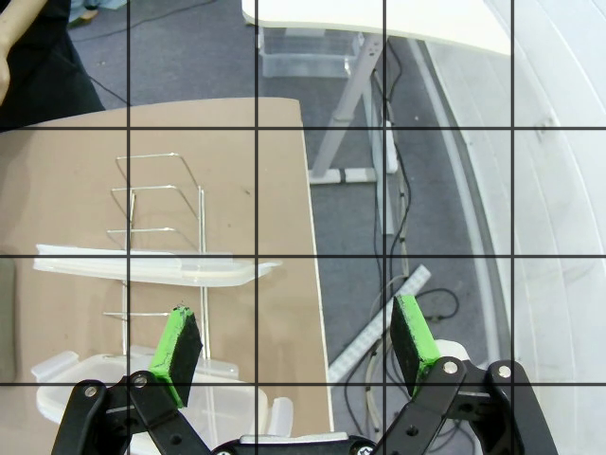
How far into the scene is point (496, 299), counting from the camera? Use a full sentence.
Measured from the camera, point (496, 299) is 147.1 centimetres away.
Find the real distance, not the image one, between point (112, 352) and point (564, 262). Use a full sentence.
As the crow flies, point (112, 352) to point (564, 262) is 144.2 centimetres.
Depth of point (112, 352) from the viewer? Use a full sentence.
From the viewpoint of this photo, point (112, 352) is 32.7 centimetres away.
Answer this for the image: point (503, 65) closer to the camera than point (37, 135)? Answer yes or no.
No
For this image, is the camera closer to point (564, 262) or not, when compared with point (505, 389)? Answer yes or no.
No
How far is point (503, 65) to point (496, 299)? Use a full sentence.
The straight-line distance between point (503, 65) and point (496, 299) is 110.3 centimetres.
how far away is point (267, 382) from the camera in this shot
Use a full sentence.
In this image, the depth of point (267, 382) is roughly 35.0 centimetres.
